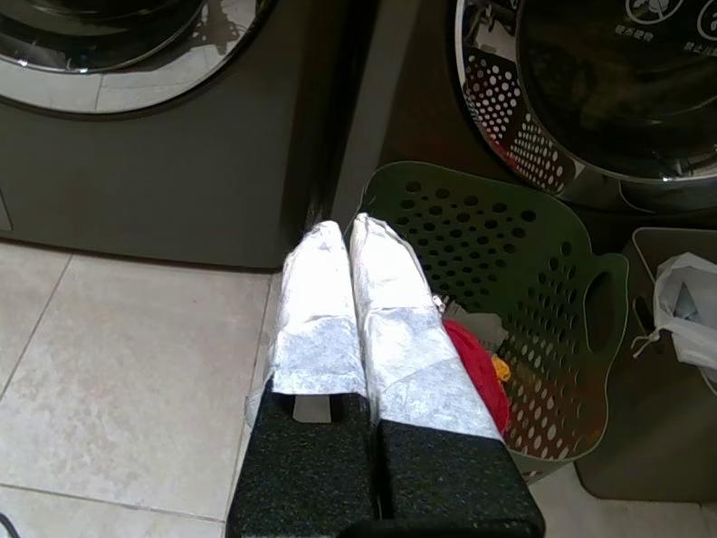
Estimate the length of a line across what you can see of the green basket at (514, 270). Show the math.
Real span ~ 36.0 cm
Edge pixels: (453, 170), (606, 420)
Span in the image = sqrt((606 - 453)**2 + (420 - 170)**2) = 293 px
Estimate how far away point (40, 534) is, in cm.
71.8
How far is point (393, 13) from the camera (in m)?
0.66
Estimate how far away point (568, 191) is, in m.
0.78
